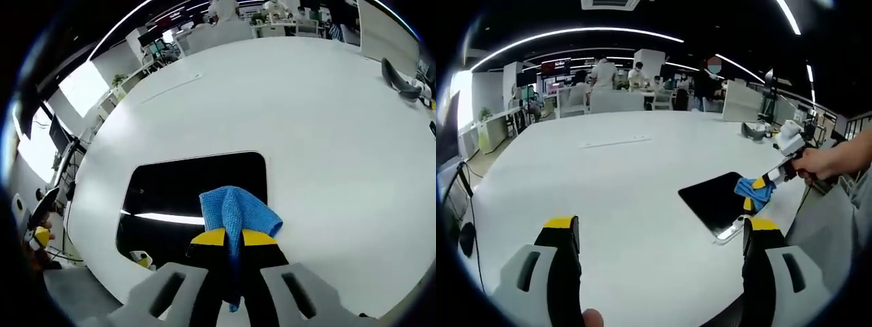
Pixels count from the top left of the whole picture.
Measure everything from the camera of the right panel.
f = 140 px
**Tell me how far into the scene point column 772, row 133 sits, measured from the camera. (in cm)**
around 91.5 centimetres

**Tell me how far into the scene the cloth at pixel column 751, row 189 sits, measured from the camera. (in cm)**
around 32.5 centimetres

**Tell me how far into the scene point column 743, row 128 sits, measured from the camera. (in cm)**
around 82.2 centimetres

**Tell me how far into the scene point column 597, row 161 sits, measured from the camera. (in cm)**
around 46.1 centimetres

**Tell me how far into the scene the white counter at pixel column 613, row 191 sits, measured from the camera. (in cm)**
around 33.7 centimetres

